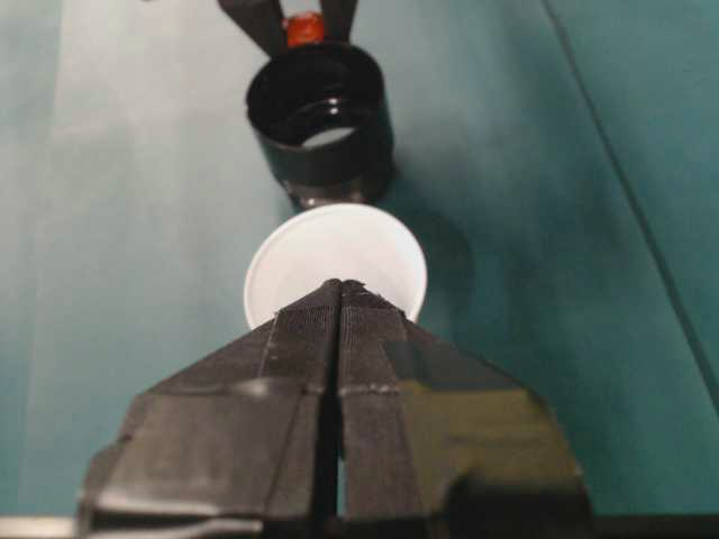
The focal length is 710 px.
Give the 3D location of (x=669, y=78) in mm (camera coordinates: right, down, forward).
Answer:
(177, -135, 417)

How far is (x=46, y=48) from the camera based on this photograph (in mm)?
517

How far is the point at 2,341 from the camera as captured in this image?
392 mm

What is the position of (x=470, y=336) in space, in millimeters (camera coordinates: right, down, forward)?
(48, 17, 354)

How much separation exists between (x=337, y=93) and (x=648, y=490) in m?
0.26

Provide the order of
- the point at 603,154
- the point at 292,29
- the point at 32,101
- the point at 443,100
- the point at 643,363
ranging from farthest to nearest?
the point at 32,101, the point at 443,100, the point at 603,154, the point at 292,29, the point at 643,363

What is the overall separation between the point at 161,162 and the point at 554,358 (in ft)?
0.89

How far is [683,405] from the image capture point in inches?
12.65

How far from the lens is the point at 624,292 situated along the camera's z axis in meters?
0.35

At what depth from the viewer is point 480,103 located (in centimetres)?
42.8

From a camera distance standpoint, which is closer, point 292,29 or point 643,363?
point 643,363

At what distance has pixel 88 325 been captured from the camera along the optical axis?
1.280 ft

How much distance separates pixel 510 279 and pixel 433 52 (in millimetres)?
178

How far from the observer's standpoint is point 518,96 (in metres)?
0.43

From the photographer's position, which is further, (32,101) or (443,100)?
(32,101)

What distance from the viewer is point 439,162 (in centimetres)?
41.1

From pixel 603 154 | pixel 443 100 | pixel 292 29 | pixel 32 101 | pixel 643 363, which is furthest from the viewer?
pixel 32 101

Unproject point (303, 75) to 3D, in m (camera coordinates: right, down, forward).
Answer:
(-0.037, -0.120, 0.372)

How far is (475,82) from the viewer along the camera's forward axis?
437 millimetres

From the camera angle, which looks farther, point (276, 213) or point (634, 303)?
point (276, 213)

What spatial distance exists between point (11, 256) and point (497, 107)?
1.009ft

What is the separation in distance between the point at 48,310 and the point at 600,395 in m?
0.30

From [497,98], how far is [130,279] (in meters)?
0.24
